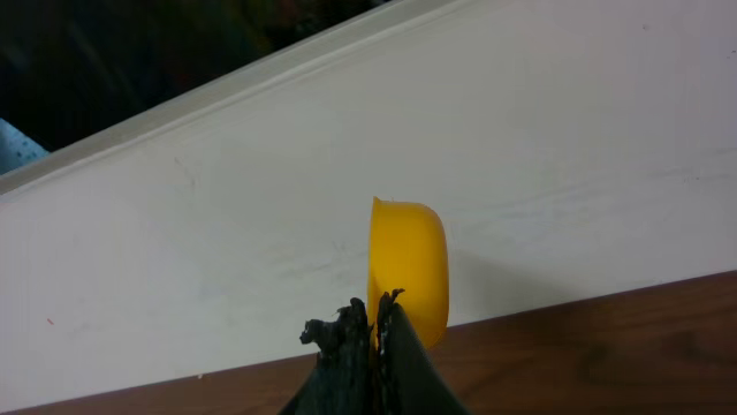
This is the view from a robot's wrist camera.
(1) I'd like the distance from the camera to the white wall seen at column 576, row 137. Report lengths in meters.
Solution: 0.358 meters.
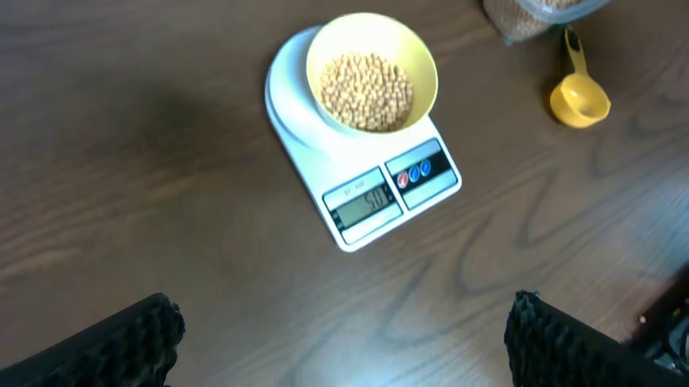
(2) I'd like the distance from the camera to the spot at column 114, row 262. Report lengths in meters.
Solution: 0.312 meters.
